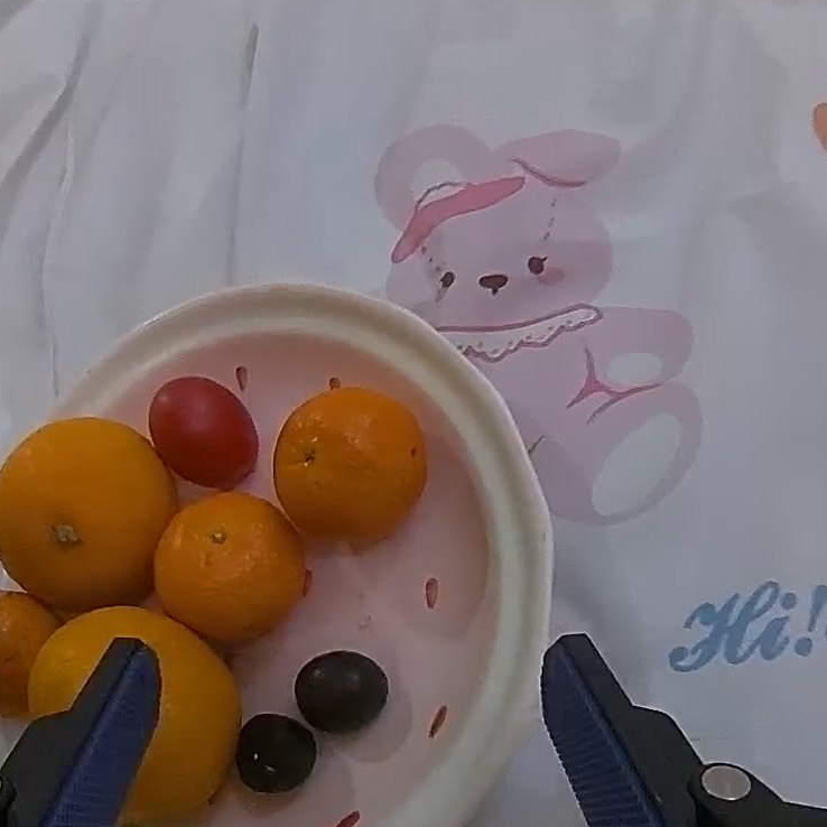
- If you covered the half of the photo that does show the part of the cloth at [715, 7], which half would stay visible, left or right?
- Left.
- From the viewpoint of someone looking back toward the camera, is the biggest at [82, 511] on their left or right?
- Right.
